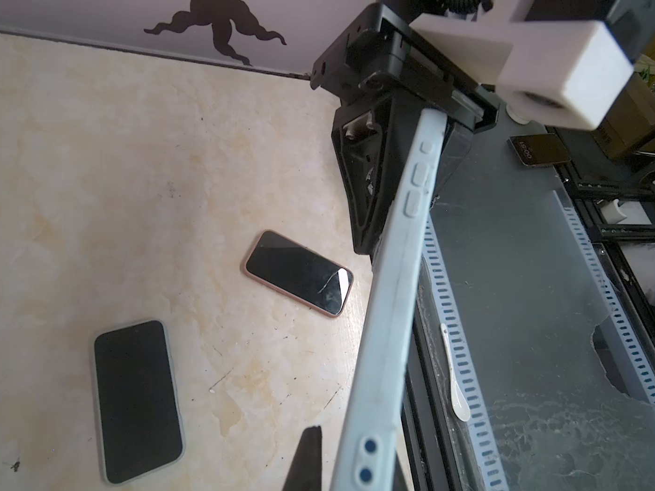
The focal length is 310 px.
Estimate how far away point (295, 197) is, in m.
0.513
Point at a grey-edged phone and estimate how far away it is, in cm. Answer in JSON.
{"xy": [137, 401], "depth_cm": 34.5}
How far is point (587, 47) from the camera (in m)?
0.101
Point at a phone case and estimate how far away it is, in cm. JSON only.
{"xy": [388, 340], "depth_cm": 7.0}
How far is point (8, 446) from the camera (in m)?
0.311
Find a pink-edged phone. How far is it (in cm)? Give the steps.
Pixel: (298, 274)
Edge pixels: (252, 249), (347, 297)
Size in pixels = √((347 - 252)² + (297 - 249)²) = 106 px
Physical size ≈ 15.1 cm
Depth = focal length · physical size / size in pixels = 310 · 15.1 / 106 = 44.2 cm
